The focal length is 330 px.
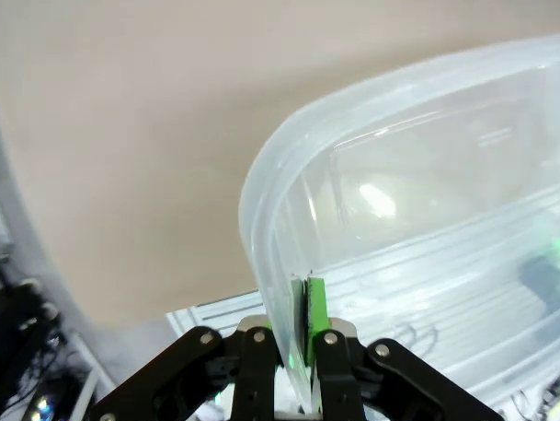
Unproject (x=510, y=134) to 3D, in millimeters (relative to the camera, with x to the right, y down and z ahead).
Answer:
(254, -85, 299)

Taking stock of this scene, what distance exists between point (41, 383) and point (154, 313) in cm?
192.5

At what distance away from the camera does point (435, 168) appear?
1.007 feet

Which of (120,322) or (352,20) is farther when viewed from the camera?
(120,322)

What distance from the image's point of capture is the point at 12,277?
1.224 meters

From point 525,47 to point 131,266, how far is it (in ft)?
1.819

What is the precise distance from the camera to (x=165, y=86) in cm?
30.2

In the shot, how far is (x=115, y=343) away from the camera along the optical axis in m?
1.442

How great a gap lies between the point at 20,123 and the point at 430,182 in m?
0.458

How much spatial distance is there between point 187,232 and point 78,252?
14.6 centimetres

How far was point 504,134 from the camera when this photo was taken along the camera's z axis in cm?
29.9

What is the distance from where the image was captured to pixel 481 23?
297 mm

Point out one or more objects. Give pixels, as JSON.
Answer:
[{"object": "tub wall", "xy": [263, 191]}]

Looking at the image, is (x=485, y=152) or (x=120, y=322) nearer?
(x=485, y=152)

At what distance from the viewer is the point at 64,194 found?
328 millimetres

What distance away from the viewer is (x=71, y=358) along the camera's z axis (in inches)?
56.72

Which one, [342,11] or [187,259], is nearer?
[342,11]

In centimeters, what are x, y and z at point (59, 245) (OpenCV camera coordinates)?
(-27.2, 4.1, 34.8)
